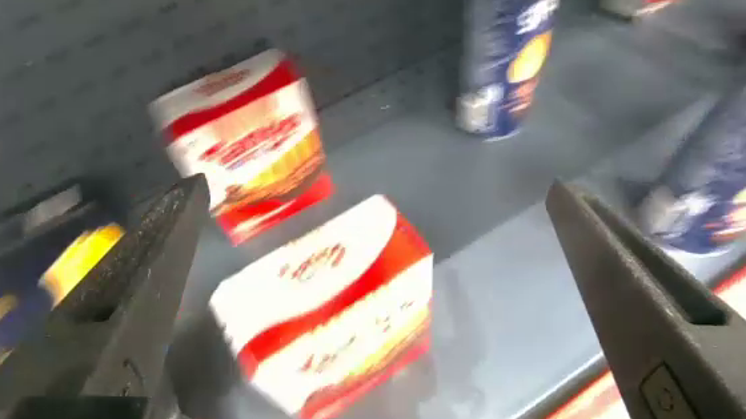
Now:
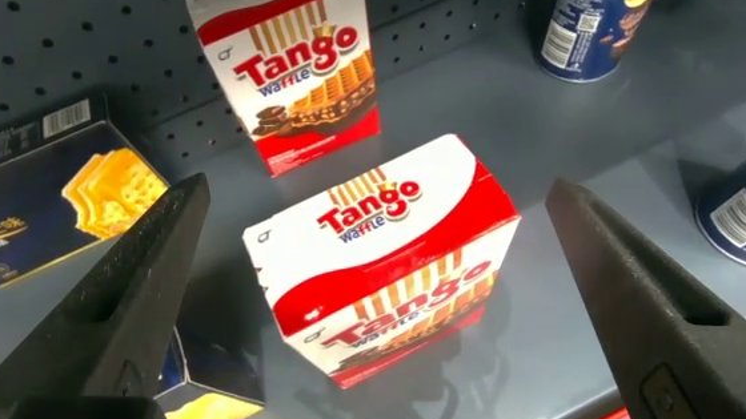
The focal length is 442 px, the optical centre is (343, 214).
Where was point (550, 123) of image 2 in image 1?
[474, 175]
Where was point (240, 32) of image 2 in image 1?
[204, 125]
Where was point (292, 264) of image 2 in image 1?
[258, 309]
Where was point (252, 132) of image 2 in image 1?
[217, 206]
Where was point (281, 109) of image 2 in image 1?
[239, 187]
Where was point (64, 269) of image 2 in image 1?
hidden
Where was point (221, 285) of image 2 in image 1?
[199, 342]
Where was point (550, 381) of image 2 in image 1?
[492, 395]
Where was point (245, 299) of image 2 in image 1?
[222, 353]
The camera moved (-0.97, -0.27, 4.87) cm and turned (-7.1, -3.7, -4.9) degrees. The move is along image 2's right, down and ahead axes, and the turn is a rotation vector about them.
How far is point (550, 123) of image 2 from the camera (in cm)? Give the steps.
Match in image 1: (474, 175)
Lens distortion: small
Corrected for the turn = (474, 175) rotated by (7.1, 3.7, 4.9) degrees = (514, 131)
Shift in x = 514 - 550 = -36 px
Pixels from centre = 514 - 343 = 171 px
Depth = (focal length · move right - pixels from centre · move ahead) / shift = (442 · (-0.97) - 171 · 4.87) / (-36) = (-428.74 - 832.77) / (-36) = -1261.51 / (-36) = 35.0 cm
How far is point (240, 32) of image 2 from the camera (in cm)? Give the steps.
Match in image 1: (204, 125)
Lens distortion: small
Corrected for the turn = (204, 125) rotated by (7.1, 3.7, 4.9) degrees = (241, 58)
Shift in y = 58 - 32 = 26 px
Pixels from centre = 58 - 214 = -156 px
Depth = (focal length · move down - pixels from centre · move ahead) / shift = (442 · (-0.27) - (-156) · 4.87) / 26 = (-119.34 - (-759.72)) / 26 = 640.38 / 26 = 24.6 cm
